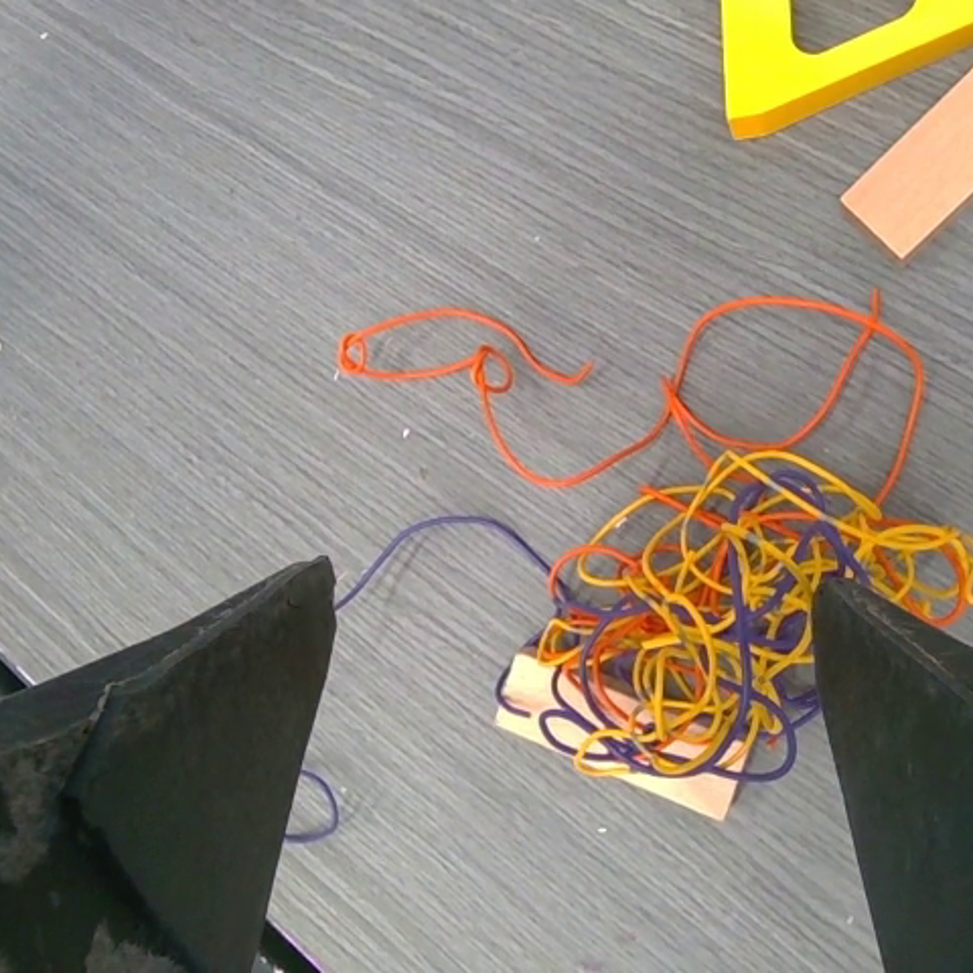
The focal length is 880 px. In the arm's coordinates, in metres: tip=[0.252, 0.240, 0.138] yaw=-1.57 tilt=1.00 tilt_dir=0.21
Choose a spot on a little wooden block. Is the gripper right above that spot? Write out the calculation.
Little wooden block: at (684, 791)
Where the gripper would land: (693, 578)
Gap right in the picture ≈ -0.004 m
Gap up in the picture ≈ -0.063 m
Picture right, in the arm's axes = (cos(yaw), sin(yaw)) = (cos(-1.57), sin(-1.57)) = (0.001, -1.000)
Picture up, in the arm's axes = (-sin(yaw), cos(yaw)) = (1.000, 0.001)
Move = gap right · picture right + gap up · picture up = -0.004 · (0.001, -1.000) + (-0.063) · (1.000, 0.001) = (-0.063, 0.004) m
New position = tip + move = (0.252, 0.240) + (-0.063, 0.004) = (0.189, 0.244) m
Length of the move = √((-0.063)² + 0.004²) = 0.063 m
Lined up (within 0.02 m)? 0.063 ≥ 0.02, so no
